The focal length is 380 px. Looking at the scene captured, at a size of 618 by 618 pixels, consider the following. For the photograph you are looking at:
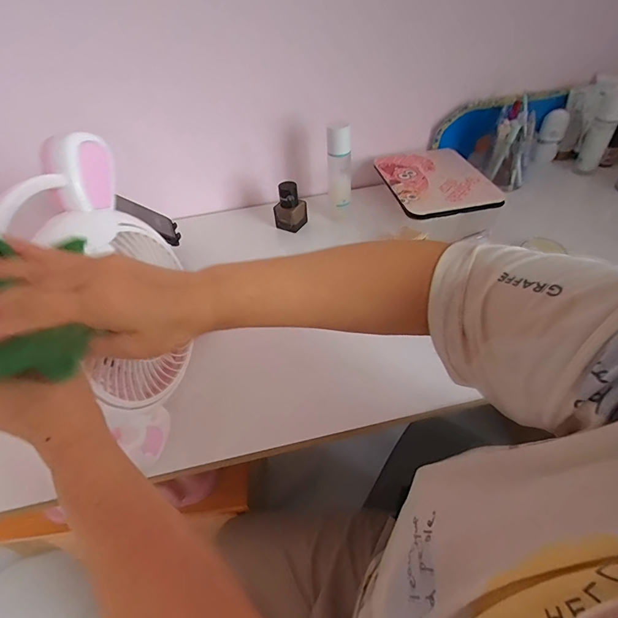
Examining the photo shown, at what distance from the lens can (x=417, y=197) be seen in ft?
2.131

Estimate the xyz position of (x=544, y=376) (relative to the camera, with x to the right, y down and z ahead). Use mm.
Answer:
(147, 42, 235)

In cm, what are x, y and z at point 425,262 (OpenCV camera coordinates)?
(9.4, -3.8, 30.6)

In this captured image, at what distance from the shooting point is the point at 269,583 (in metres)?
0.566

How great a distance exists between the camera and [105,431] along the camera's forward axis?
0.287 metres

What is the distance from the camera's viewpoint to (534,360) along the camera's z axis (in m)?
0.239

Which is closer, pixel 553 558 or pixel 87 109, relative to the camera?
pixel 553 558

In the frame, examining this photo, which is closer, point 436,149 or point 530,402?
point 530,402

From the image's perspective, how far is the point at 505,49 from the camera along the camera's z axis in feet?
2.387

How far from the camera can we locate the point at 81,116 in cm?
86.1

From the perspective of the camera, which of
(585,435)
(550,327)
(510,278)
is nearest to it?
(585,435)

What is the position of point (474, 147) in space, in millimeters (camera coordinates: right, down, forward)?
(344, -336, 784)

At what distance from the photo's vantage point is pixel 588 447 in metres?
0.201

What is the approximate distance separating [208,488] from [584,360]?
59.5cm

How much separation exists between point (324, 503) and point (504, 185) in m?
0.720

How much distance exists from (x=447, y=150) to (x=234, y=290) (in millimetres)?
661

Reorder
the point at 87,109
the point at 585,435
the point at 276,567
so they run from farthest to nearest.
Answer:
the point at 87,109 → the point at 276,567 → the point at 585,435

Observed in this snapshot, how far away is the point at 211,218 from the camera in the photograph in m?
0.729

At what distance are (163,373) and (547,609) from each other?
37.5 cm

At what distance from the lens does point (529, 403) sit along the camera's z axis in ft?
0.814

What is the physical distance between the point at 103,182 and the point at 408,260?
300mm

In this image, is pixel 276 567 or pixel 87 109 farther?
pixel 87 109

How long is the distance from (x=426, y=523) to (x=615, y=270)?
233 mm
